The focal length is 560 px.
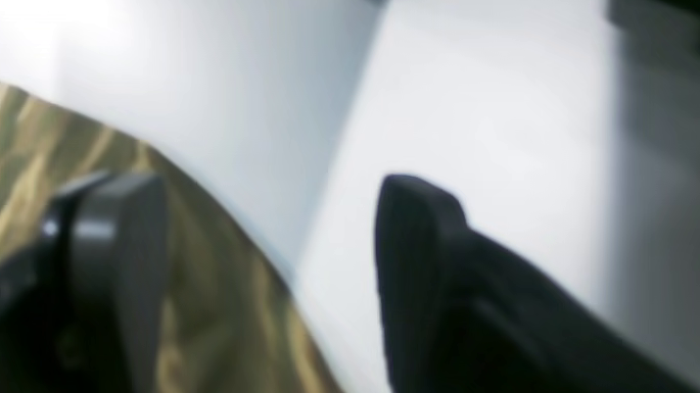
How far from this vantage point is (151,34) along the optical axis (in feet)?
1.022

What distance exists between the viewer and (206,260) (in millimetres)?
240

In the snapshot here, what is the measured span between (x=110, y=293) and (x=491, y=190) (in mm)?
164

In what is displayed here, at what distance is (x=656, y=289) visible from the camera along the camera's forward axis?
0.188 metres

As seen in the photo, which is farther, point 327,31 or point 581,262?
point 327,31

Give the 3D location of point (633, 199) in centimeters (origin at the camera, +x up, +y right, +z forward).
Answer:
(-0.2, 9.1, 20.1)

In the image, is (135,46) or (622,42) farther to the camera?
(135,46)

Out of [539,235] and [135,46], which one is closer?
[539,235]

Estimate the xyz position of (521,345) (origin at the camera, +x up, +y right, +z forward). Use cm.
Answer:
(-1.8, 2.1, 7.1)

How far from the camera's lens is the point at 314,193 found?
239 millimetres

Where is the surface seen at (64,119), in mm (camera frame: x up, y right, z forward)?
(44, -164, 306)

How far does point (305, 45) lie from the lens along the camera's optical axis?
0.897 feet

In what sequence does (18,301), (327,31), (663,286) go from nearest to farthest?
(18,301)
(663,286)
(327,31)

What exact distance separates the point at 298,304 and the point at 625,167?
0.407 feet

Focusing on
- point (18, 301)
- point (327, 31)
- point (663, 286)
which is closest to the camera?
point (18, 301)

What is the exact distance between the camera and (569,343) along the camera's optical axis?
7.0cm

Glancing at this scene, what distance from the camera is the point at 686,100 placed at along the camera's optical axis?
0.210 metres

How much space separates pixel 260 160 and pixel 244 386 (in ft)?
0.328

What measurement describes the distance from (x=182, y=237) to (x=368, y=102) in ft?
0.334

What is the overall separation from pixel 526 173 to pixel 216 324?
13.3cm

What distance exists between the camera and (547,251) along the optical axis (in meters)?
0.201

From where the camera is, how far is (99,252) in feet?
0.256

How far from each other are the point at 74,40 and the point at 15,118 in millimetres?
60
